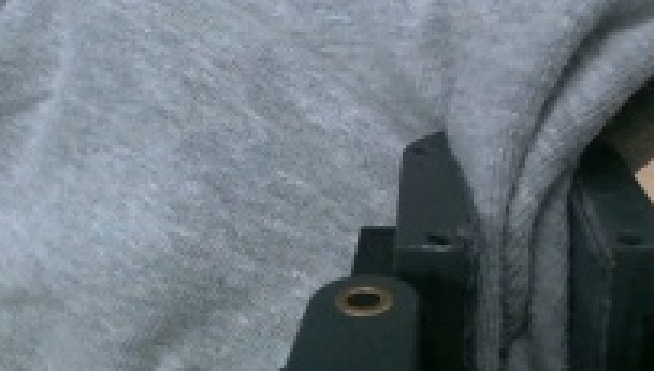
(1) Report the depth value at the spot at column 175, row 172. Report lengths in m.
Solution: 0.124
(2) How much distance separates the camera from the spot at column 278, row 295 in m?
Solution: 0.110
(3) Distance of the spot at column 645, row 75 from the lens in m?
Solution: 0.086
